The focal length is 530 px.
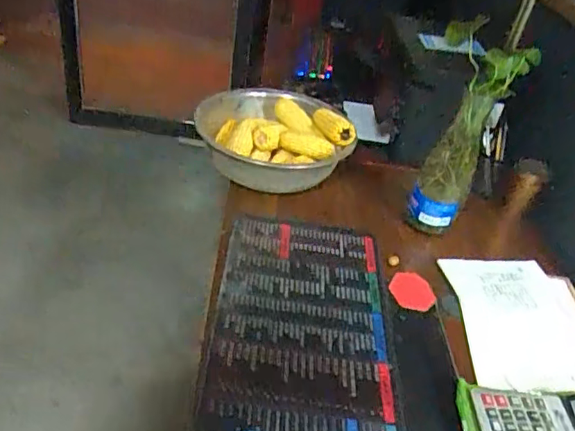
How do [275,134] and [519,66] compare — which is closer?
[519,66]

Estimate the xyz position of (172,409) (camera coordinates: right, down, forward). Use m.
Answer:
(-0.318, 0.535, 1.447)

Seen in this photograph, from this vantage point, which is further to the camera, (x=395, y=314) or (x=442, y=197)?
(x=442, y=197)

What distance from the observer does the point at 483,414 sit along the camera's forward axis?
75.8 centimetres

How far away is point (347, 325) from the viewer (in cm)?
88.8

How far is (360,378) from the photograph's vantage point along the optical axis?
805mm

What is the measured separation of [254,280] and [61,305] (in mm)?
1266

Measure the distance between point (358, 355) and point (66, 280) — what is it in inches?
55.38

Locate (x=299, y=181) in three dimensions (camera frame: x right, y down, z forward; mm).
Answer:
(22, -69, 1089)

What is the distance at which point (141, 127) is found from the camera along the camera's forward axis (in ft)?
7.824

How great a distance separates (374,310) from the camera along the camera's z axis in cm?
92.3

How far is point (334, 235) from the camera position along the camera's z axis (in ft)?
3.455

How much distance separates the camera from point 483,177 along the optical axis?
1.262 meters

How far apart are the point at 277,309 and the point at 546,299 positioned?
19.70 inches

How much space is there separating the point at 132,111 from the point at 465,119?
173.5 centimetres

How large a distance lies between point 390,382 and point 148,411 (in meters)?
0.909

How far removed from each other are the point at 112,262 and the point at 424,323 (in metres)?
1.337

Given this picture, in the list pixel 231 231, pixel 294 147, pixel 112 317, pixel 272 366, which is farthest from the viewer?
pixel 112 317

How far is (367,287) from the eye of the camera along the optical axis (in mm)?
963

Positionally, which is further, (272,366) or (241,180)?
(241,180)

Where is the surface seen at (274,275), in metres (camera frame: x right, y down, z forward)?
(-0.025, 0.106, 0.940)

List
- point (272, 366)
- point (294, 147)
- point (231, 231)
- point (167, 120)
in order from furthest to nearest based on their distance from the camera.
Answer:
point (167, 120) > point (294, 147) > point (231, 231) > point (272, 366)

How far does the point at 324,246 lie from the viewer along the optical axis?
3.374 feet
